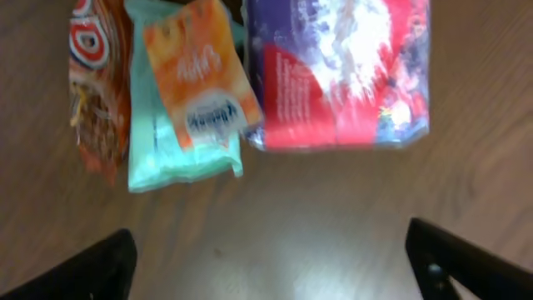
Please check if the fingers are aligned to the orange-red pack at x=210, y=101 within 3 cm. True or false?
False.

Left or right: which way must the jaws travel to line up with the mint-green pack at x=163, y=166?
left

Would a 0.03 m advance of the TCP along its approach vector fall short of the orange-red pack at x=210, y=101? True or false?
True.

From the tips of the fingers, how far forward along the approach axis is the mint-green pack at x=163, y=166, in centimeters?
8.4

